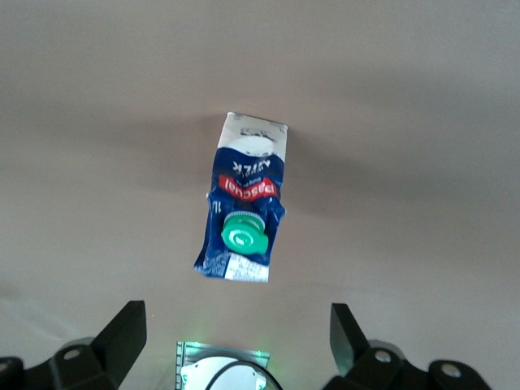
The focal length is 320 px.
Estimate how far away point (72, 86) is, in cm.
37.4
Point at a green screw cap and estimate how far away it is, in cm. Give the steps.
Location: (244, 237)
Edge pixels: (222, 233), (262, 233)
Apparent span = 262 - 222 = 40 px
Physical span ≈ 3.0 cm
Depth = focal length * physical span / apparent span = 320 * 3.0 / 40 = 24.0 cm
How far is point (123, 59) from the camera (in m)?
0.35
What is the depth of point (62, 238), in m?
0.51
